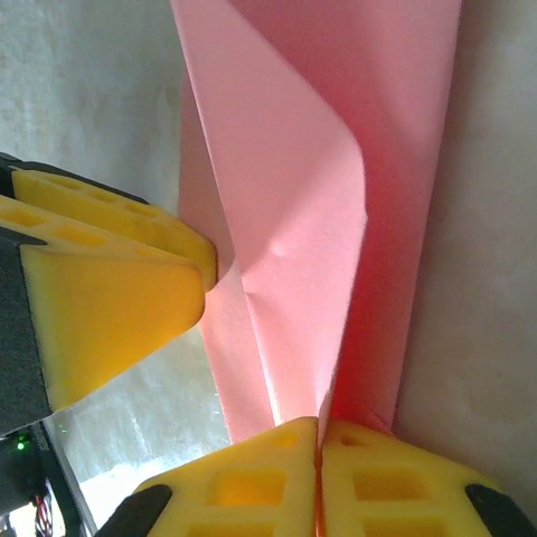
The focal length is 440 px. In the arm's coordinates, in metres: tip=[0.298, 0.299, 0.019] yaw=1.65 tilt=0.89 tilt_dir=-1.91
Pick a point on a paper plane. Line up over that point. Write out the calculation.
Paper plane: at (295, 224)
Where the gripper would land: (348, 426)
Gap right in the picture ≈ -0.006 m
Gap up in the picture ≈ 0.046 m
Picture right, in the arm's axes = (cos(yaw), sin(yaw)) = (cos(1.65), sin(1.65)) = (-0.079, 0.997)
Picture up, in the arm's axes = (-sin(yaw), cos(yaw)) = (-0.997, -0.079)
Move = gap right × picture right + gap up × picture up = -0.006 × (-0.079, 0.997) + 0.046 × (-0.997, -0.079) = (-0.045, -0.010) m
Goal = tip + move = (0.298, 0.299) + (-0.045, -0.010) = (0.253, 0.289) m
Distance to move = √((-0.045)² + (-0.010)²) = 0.046 m
Already lined up (within 0.02 m)? 0.046 ≥ 0.02, so no
